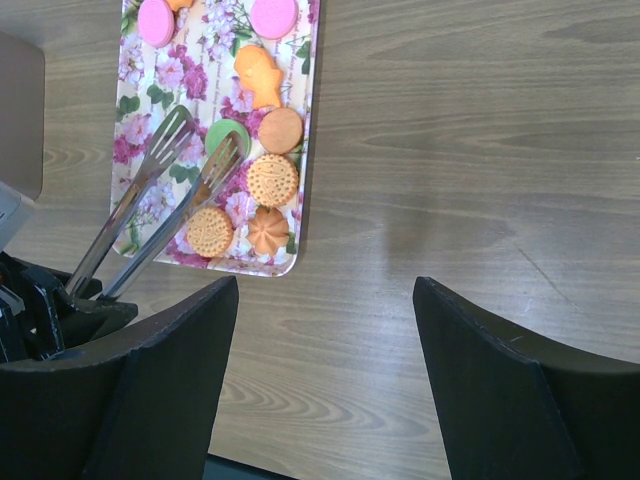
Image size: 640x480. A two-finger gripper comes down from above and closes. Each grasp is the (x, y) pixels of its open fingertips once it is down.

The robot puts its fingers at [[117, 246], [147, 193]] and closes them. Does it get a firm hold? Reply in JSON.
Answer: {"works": false, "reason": "finger_hits_object"}

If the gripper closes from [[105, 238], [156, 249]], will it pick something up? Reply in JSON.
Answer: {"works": false, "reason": "blocked"}

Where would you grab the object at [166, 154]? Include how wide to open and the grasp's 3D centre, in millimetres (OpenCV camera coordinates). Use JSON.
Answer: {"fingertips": [[121, 192], [165, 201]], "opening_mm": 50, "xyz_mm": [-163, -41, 349]}

